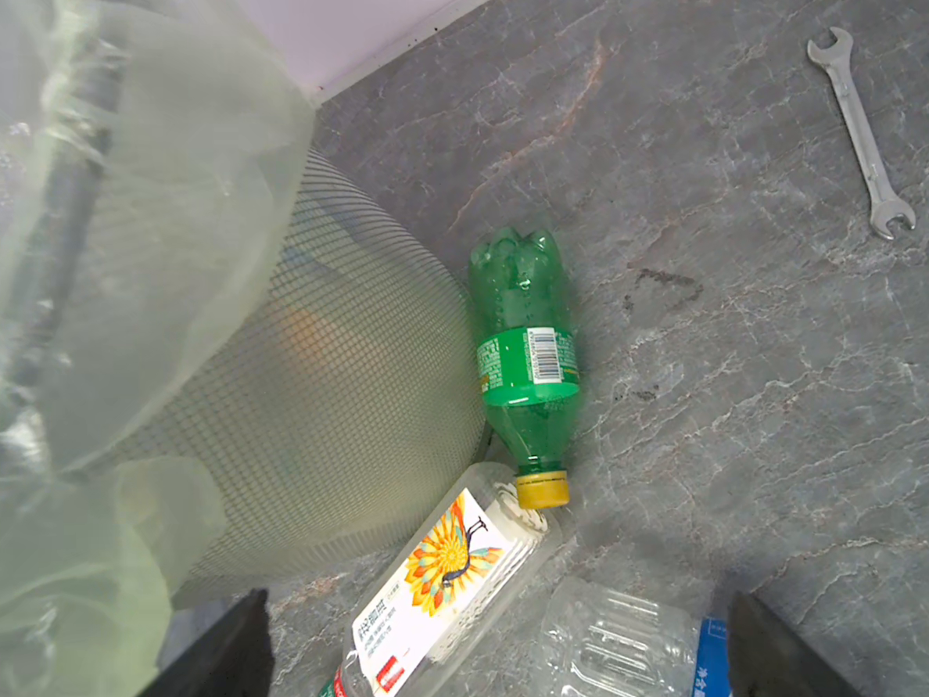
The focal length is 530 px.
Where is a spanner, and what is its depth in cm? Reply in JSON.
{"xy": [887, 207], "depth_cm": 29.7}
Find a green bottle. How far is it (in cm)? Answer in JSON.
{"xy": [517, 282], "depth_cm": 32.9}
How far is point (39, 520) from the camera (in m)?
0.118
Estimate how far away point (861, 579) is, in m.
0.266
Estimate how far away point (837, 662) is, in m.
0.262
